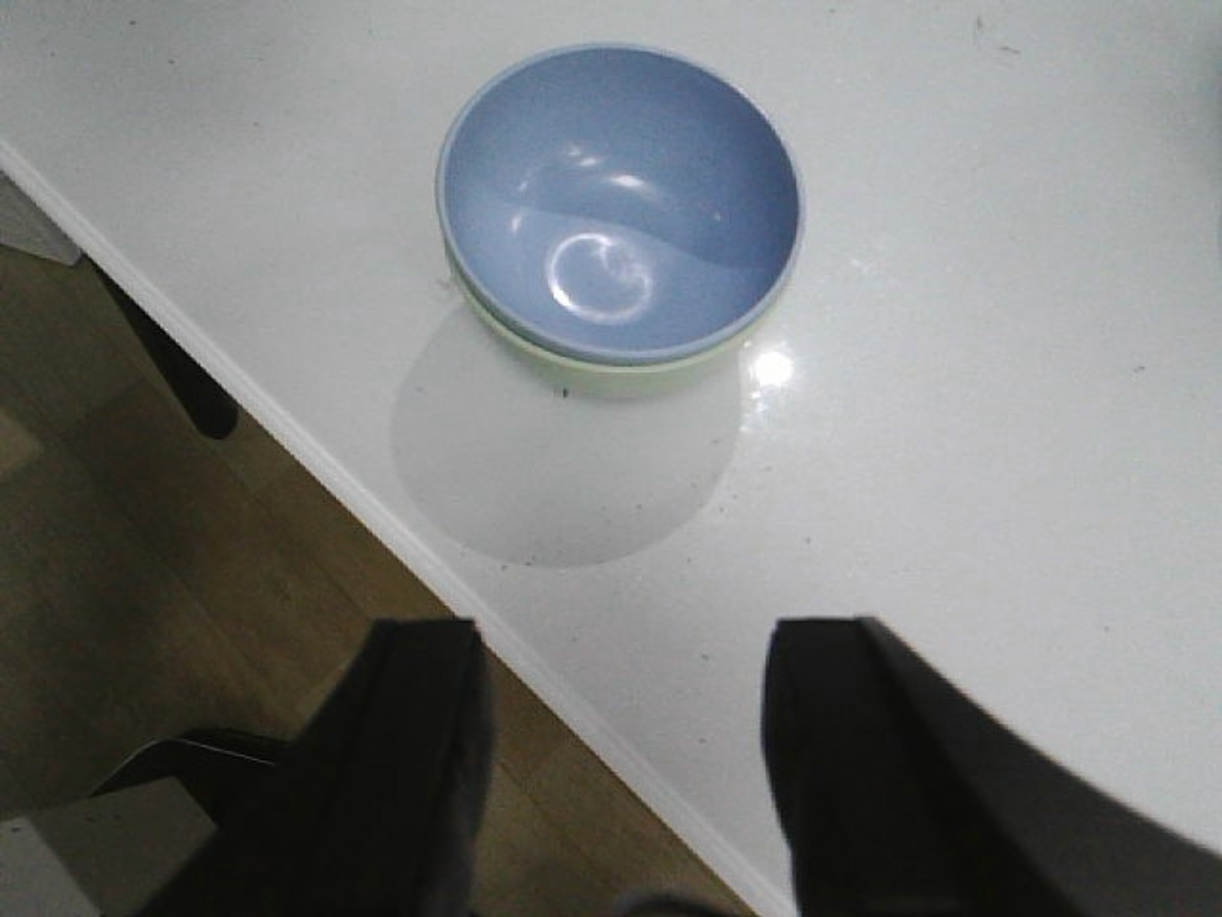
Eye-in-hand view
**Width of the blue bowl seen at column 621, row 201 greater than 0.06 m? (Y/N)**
Y

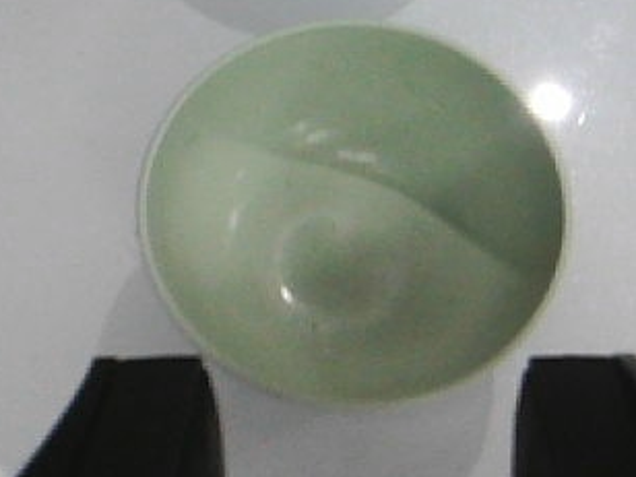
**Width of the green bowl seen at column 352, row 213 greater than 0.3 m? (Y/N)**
N

